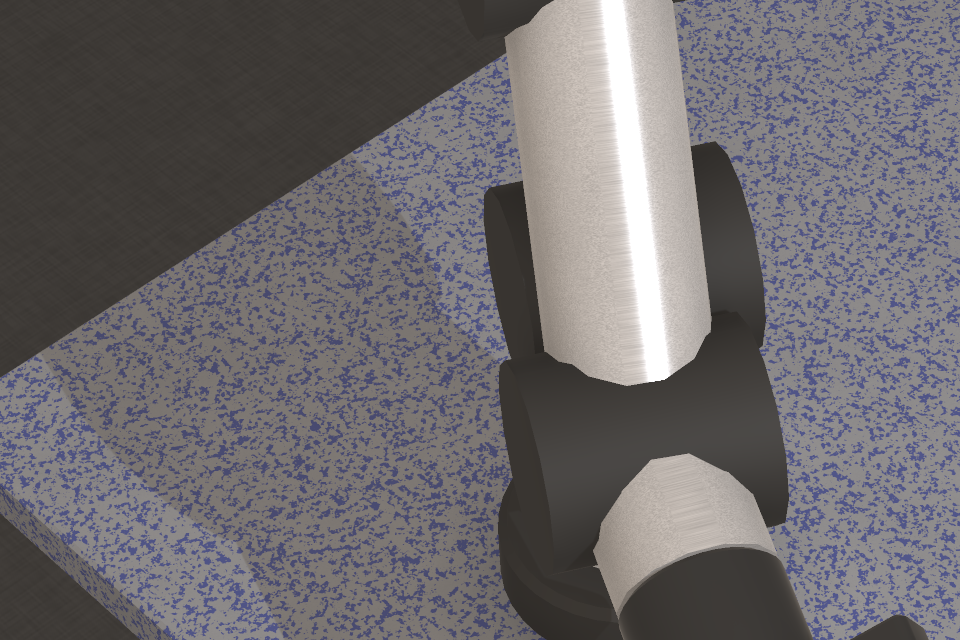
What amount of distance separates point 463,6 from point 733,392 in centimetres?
18.6

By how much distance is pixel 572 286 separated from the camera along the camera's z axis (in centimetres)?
144.6

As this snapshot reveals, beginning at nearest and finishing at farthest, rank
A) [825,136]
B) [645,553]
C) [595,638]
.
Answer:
[645,553] → [595,638] → [825,136]

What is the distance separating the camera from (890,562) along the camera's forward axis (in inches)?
64.85

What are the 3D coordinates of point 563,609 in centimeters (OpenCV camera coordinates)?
(3.6, 12.4, 159.7)

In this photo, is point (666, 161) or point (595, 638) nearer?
point (666, 161)

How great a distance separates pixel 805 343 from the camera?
1742 millimetres

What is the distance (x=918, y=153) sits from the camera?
1827mm

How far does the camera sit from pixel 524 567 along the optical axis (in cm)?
161.0

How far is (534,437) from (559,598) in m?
0.181

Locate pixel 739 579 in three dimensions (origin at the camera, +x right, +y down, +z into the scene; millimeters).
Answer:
(98, 98, 1409)

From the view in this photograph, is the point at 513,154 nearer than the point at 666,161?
No

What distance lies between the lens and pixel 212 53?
123.74 inches

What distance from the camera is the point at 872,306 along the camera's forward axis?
1.756m

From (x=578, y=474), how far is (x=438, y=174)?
42.3cm

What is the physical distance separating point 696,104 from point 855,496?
268 mm

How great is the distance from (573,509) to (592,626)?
0.561ft

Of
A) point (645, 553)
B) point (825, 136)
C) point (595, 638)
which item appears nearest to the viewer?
point (645, 553)

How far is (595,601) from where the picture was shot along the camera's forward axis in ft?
5.231

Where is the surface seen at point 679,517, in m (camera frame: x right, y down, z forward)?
(0.076, 0.075, 1.424)

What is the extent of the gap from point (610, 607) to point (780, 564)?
6.78 inches

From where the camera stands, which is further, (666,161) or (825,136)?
(825,136)

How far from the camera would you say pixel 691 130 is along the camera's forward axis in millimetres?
1846
